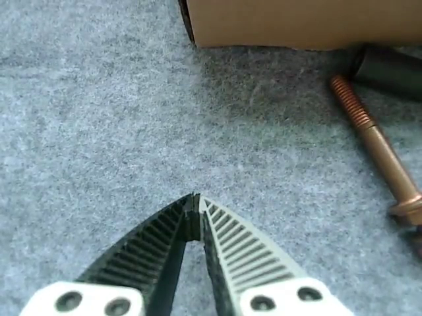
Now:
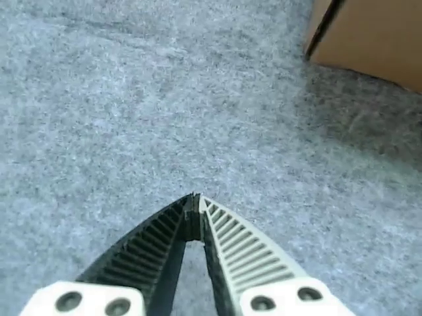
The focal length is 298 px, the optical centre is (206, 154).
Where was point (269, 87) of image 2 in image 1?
[165, 82]
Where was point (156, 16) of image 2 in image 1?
[41, 42]
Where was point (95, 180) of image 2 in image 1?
[16, 218]
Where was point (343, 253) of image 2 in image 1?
[271, 224]
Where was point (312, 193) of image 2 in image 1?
[230, 175]
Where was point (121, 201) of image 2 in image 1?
[46, 231]
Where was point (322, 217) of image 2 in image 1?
[243, 195]
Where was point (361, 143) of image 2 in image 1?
[265, 113]
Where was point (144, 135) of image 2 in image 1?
[53, 161]
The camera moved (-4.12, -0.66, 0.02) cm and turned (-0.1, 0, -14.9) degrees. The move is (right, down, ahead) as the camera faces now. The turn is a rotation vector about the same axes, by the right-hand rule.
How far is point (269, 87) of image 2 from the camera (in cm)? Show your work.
Match in image 1: (165, 82)
Lens distortion: small
Corrected for the turn = (165, 82) rotated by (0.1, 0, 14.9) degrees = (185, 73)
Shift in x = 185 - 269 = -84 px
Pixels from centre = 185 - 206 = -21 px
Depth = (focal length * move right - pixels from centre * move ahead) / shift = (298 * (-4.12) - (-21) * 0.02) / (-84) = (-1227.76 - (-0.42)) / (-84) = -1227.34 / (-84) = 14.6 cm
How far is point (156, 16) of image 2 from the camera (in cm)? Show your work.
Match in image 1: (41, 42)
Lens distortion: small
Corrected for the turn = (41, 42) rotated by (0.1, 0, 14.9) degrees = (75, 3)
Shift in x = 75 - 156 = -81 px
Pixels from centre = 75 - 206 = -131 px
Depth = (focal length * move right - pixels from centre * move ahead) / shift = (298 * (-4.12) - (-131) * 0.02) / (-81) = (-1227.76 - (-2.62)) / (-81) = -1225.14 / (-81) = 15.1 cm
